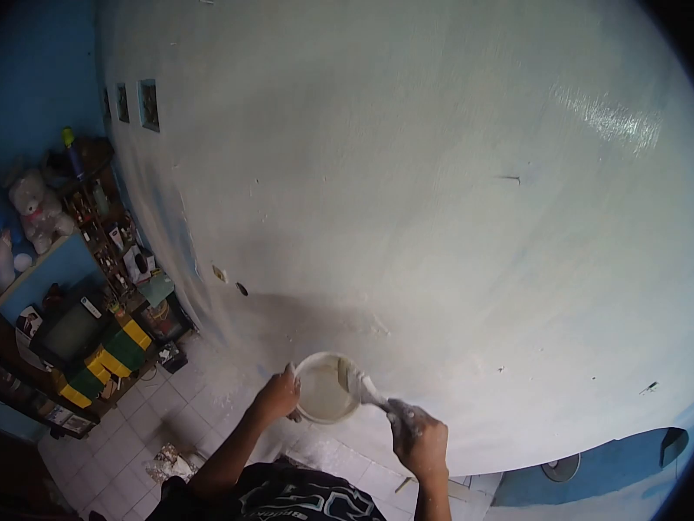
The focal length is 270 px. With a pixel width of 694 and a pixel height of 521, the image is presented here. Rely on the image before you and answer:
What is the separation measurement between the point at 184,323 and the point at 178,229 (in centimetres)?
131.9

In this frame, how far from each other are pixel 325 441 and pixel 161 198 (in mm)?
1945

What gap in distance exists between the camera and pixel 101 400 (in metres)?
1.195

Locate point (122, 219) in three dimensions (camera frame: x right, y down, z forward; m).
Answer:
(-1.451, -0.289, 1.271)

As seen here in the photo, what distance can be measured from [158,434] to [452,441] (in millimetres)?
2065

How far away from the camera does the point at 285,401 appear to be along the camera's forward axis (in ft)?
1.253

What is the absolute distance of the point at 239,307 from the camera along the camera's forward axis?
106.4cm

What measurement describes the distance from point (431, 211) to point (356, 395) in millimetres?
321

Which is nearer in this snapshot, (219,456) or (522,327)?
(219,456)

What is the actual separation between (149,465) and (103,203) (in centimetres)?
152.9

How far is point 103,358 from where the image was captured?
1142 mm

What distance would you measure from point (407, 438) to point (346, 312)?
392mm

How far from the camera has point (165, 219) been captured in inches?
40.13

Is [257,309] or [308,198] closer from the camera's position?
[308,198]

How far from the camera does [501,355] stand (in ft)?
1.544

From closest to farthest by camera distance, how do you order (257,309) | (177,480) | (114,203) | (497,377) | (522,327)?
(177,480) < (522,327) < (497,377) < (257,309) < (114,203)

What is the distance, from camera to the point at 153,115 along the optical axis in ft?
2.088

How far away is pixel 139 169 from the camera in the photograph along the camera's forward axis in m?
0.890

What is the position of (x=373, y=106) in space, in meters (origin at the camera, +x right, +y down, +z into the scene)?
(0.042, -0.222, 0.339)

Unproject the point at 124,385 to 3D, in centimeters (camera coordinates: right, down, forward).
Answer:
(-184.1, 103.4, 145.9)

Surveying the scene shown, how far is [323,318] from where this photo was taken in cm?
73.9

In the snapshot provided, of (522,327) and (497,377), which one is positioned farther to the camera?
(497,377)

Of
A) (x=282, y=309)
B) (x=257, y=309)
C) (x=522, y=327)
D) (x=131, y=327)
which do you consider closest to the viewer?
(x=522, y=327)
